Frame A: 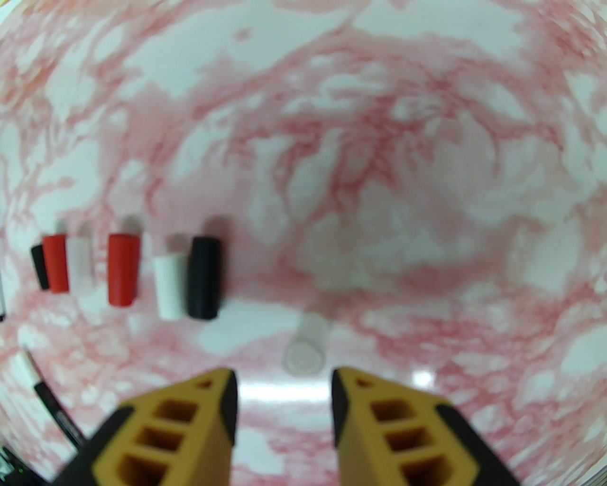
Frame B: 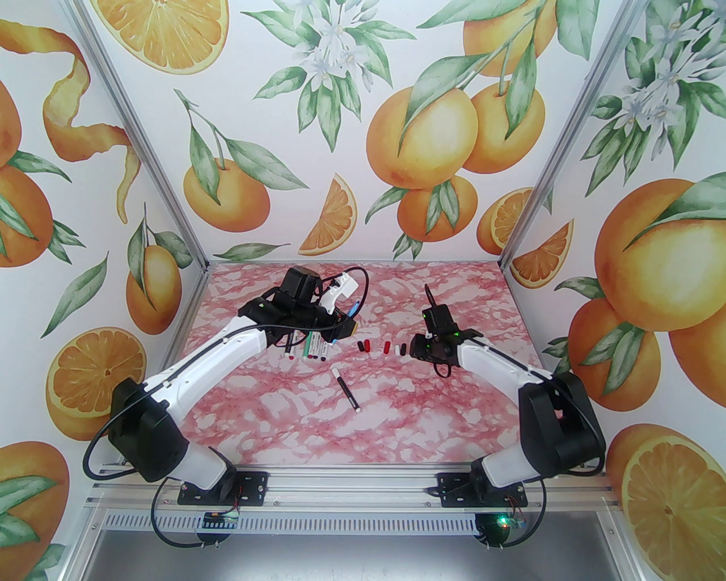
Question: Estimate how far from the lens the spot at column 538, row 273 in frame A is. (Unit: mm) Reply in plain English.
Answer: 118 millimeters, roughly.

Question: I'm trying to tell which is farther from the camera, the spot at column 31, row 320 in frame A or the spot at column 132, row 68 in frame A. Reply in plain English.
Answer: Looks like the spot at column 31, row 320 in frame A.

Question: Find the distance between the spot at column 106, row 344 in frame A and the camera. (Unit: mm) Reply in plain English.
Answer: I'd estimate 165 millimeters.

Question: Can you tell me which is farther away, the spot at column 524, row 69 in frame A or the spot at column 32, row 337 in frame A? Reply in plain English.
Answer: The spot at column 32, row 337 in frame A sits farther back.

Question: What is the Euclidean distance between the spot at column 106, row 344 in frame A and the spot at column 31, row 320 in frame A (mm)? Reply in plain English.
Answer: Estimated: 99 millimeters.

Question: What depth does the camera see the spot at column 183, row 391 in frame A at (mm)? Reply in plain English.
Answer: About 71 millimeters from the camera.

